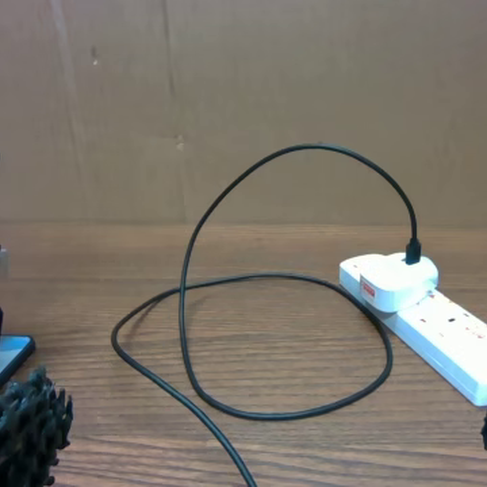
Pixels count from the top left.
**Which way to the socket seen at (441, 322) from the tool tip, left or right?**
right

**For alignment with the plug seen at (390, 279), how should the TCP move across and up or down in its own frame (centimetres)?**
8.9 centimetres to the right / 12.3 centimetres down

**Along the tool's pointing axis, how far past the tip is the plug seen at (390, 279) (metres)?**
0.274 metres

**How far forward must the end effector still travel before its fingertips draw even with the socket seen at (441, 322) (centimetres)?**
24.5 centimetres

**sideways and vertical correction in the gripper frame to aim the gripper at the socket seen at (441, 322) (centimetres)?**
13.1 centimetres to the right / 15.0 centimetres down

